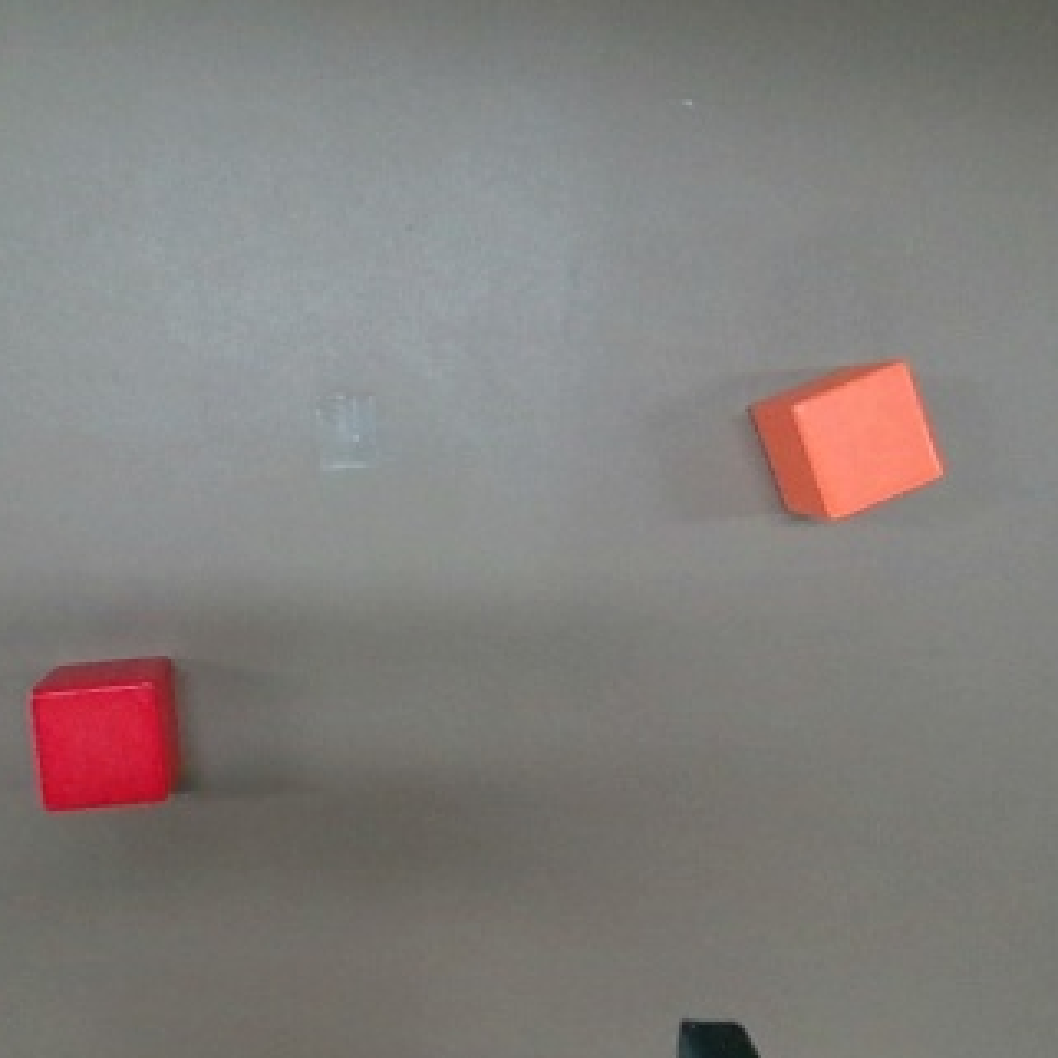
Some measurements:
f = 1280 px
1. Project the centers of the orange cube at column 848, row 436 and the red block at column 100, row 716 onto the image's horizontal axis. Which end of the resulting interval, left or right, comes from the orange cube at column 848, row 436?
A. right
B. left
A
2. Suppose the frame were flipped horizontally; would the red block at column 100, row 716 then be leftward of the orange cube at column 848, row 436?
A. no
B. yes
A
